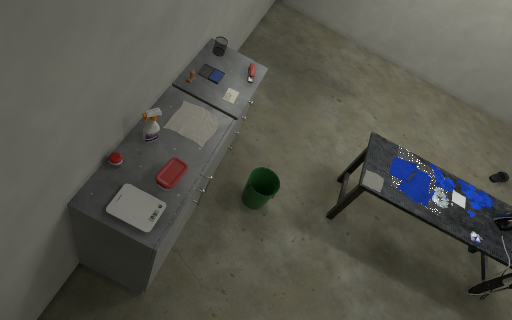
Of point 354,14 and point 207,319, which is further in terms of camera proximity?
point 354,14

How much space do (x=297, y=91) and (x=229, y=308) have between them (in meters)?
2.206

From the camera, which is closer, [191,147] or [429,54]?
[191,147]

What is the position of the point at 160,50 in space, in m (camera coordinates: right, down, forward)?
(-0.450, -0.516, 1.728)

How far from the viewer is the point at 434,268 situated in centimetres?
302.5

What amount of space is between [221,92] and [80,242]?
1.147m

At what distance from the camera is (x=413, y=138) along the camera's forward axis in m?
3.866

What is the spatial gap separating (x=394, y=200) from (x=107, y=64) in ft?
6.466

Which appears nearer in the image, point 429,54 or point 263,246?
point 263,246

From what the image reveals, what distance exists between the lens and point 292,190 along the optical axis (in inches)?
118.36

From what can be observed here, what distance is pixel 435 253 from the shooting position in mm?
3114

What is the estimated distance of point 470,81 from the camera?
4370 millimetres

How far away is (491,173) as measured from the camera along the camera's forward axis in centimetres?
395.7

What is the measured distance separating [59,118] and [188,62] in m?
1.201

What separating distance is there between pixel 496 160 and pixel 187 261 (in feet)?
11.935

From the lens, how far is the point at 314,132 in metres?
3.453

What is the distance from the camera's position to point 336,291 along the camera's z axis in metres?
2.640

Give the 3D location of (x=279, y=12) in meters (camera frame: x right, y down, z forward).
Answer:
(0.280, -1.760, 4.374)

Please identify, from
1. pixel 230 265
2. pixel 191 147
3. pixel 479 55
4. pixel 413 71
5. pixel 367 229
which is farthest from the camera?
pixel 413 71

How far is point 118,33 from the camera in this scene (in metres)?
1.274

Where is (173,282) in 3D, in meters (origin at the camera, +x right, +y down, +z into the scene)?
(-0.523, 0.776, 2.324)

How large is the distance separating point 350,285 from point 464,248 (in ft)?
4.206

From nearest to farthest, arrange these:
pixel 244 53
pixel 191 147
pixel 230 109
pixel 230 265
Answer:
1. pixel 191 147
2. pixel 230 109
3. pixel 230 265
4. pixel 244 53
